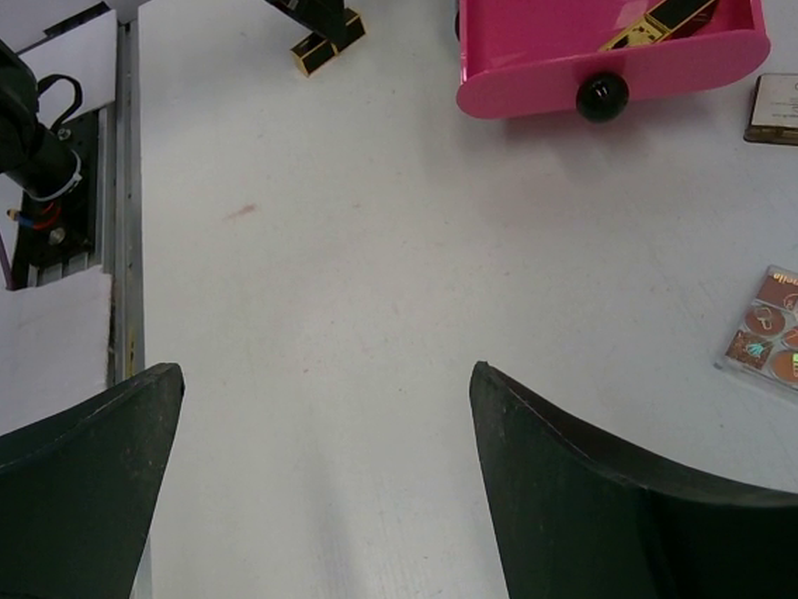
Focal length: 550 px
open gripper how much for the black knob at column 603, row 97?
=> Looks like 3cm.
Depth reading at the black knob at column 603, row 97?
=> That's 34cm.
